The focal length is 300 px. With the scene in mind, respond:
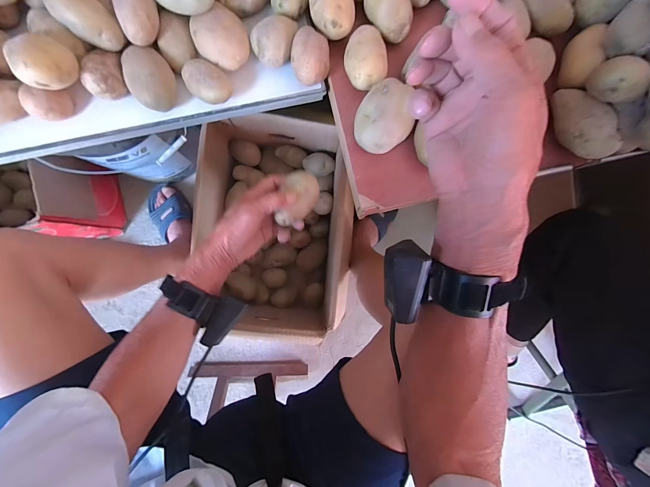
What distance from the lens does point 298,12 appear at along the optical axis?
1.337 ft

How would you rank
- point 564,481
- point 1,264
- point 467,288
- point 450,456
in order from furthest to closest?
1. point 564,481
2. point 1,264
3. point 450,456
4. point 467,288

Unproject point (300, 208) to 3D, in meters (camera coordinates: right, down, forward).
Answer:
(-0.035, -0.050, 0.426)

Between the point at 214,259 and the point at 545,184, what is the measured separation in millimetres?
625

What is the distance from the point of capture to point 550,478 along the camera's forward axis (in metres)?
0.81

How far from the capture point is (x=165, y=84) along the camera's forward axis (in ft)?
1.27

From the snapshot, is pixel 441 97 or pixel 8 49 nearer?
pixel 441 97

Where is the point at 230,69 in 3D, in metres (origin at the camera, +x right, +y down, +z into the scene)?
(-0.126, -0.231, 0.402)

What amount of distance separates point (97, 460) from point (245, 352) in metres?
0.61

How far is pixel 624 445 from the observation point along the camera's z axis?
1.548ft

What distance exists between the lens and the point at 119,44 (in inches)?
14.80

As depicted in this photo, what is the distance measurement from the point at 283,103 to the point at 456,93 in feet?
0.88

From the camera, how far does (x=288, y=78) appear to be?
427 millimetres

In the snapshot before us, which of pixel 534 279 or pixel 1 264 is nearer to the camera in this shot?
pixel 1 264

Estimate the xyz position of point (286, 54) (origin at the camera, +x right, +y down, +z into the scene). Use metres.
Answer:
(-0.050, -0.247, 0.395)

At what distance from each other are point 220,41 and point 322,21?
5.17 inches

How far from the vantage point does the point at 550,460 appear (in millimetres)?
824

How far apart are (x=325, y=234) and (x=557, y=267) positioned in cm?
48.1

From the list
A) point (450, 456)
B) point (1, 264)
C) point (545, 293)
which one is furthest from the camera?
point (545, 293)

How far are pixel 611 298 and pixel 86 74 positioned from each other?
84.0cm

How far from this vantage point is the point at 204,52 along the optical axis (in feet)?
1.29

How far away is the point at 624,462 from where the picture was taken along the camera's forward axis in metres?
0.47
